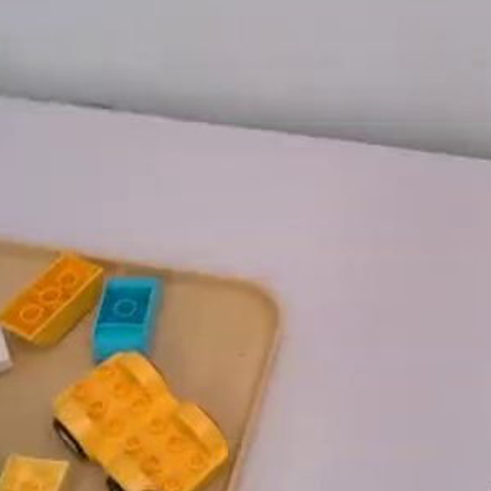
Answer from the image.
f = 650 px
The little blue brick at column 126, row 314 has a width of 1.5 inches.
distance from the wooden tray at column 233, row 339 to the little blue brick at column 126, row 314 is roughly 2.7 inches
